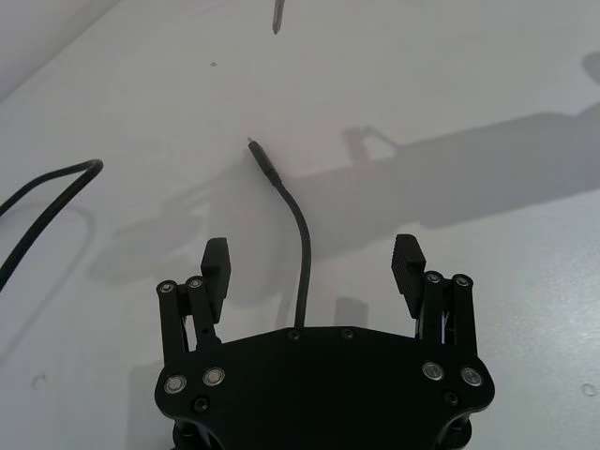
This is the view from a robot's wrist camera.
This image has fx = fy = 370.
How far away from the viewer does the spot at pixel <244, 412> sit, in cm? Answer in a sentence. Answer: The camera is 9.6 cm from the spot at pixel <244, 412>.
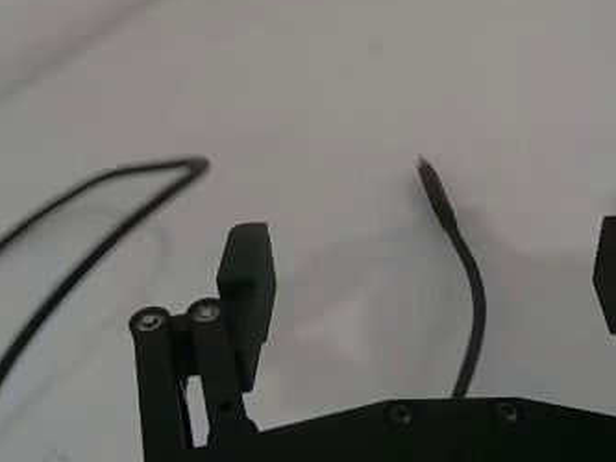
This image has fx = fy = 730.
How far away from the viewer does the spot at pixel <348, 422> sit, in cm? Answer in a sentence. Answer: The camera is 11.5 cm from the spot at pixel <348, 422>.
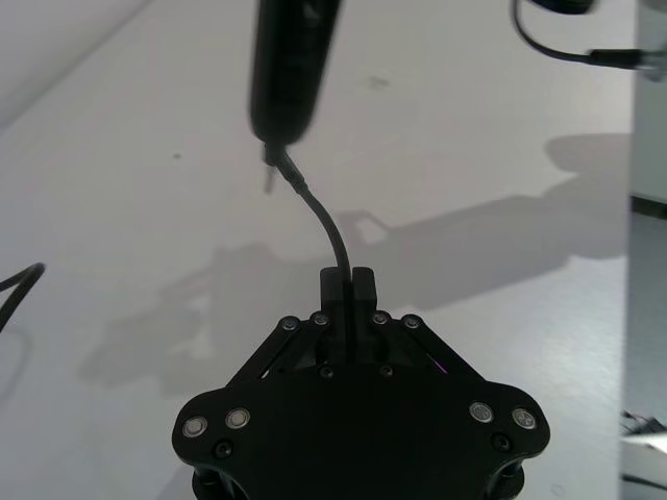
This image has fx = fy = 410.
How far away from the viewer does the spot at pixel <198, 326> sit, in cm? Answer in a sentence. Answer: The camera is 25.7 cm from the spot at pixel <198, 326>.
